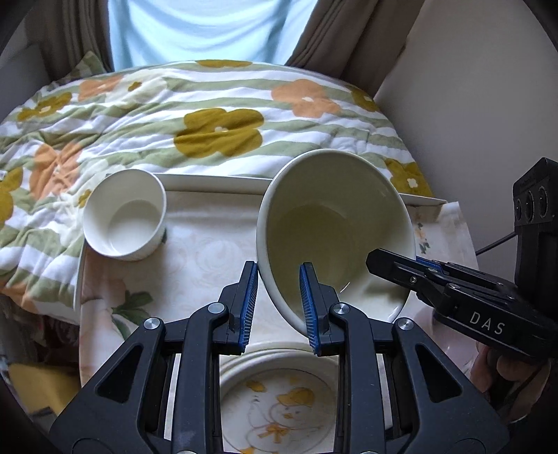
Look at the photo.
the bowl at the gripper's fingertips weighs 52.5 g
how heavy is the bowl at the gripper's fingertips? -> it weighs 52.5 g.
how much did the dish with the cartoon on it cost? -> i can't tell the price of that dish from a photo.
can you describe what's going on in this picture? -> a black gripper is over a table, with a cream bowl tipped on its side at its fingertips. a small white cup or bowl sits to the left and a dish with a cartoon duck on it is at the bottom. behind the table there's a bed with a flowery quilt and a window with a light blue curtain.
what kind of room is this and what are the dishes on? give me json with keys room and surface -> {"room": "bedroom", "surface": "table with a pale floral covering"}
Checking: how far is the large cream bowl at (335, 224) from my camera right now? [inches] Roughly is fine. Tell me briefly. -> It's roughly 6 inches from the lens.
how far away is the flowered quilt at (216, 115) from the camera in this shot
[inches] Roughly is fine. Tell me briefly. -> Roughly 24 inches.
